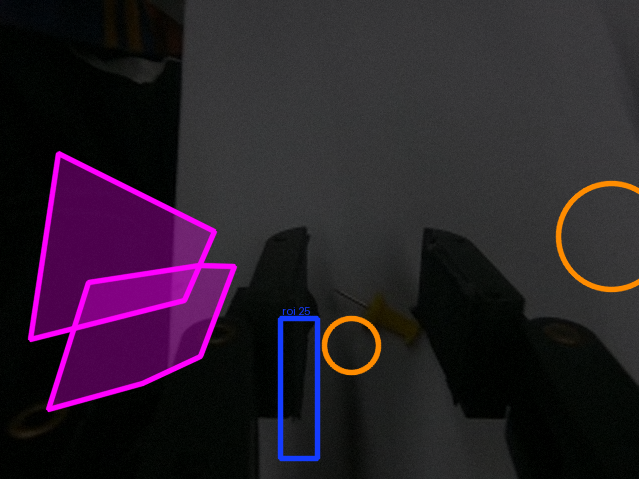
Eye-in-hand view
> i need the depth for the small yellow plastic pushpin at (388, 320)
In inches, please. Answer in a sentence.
It's about 4.3 in away.
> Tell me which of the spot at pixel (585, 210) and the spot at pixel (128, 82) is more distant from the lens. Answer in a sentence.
It would be the spot at pixel (128, 82).
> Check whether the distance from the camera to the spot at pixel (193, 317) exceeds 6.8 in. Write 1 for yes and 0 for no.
0
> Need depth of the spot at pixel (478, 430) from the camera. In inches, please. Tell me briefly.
4.1 in, roughly.
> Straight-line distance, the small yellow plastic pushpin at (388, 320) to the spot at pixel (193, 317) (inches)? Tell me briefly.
Somewhere around 2.0 in.
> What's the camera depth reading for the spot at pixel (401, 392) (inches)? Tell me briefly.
4.2 in or so.
